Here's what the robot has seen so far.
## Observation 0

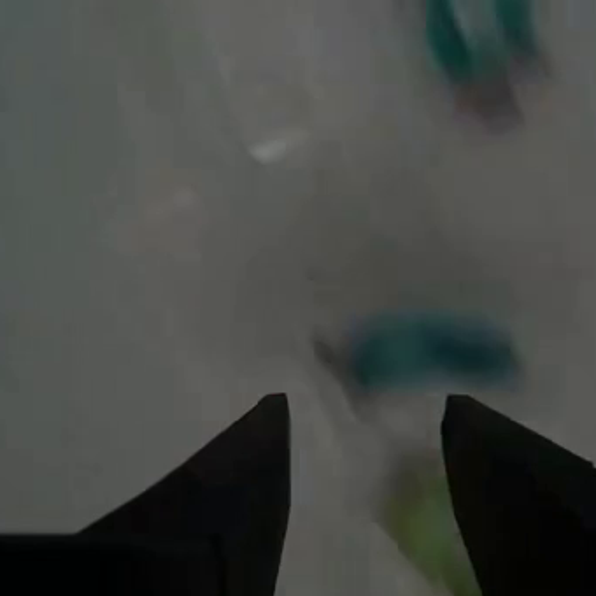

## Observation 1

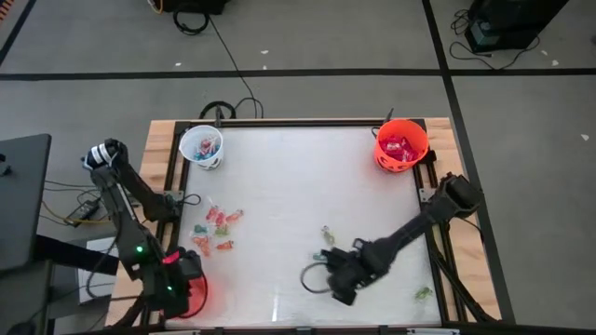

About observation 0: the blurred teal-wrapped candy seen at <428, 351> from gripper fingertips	2 inches.
